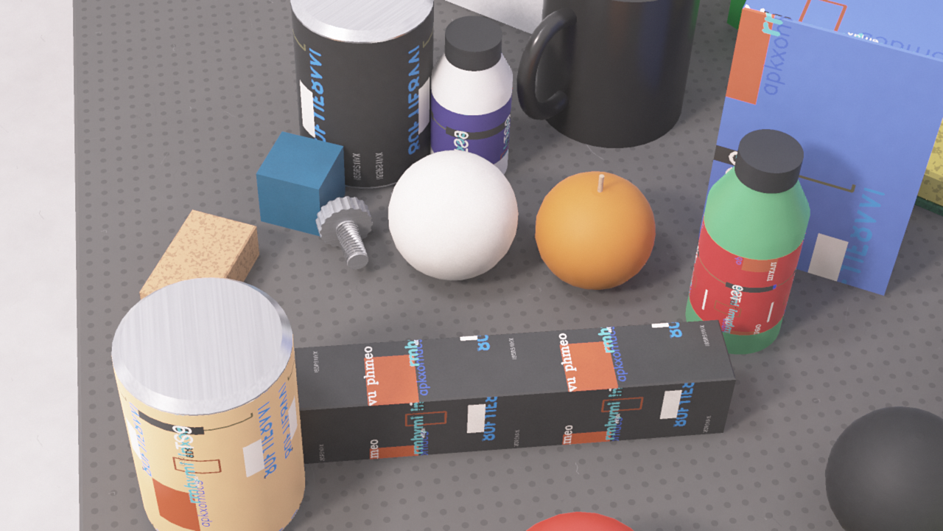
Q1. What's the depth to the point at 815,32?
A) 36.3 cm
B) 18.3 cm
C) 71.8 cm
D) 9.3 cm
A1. C) 71.8 cm

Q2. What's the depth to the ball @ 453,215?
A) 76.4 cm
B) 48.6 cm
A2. A) 76.4 cm

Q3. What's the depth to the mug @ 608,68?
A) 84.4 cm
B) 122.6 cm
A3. A) 84.4 cm

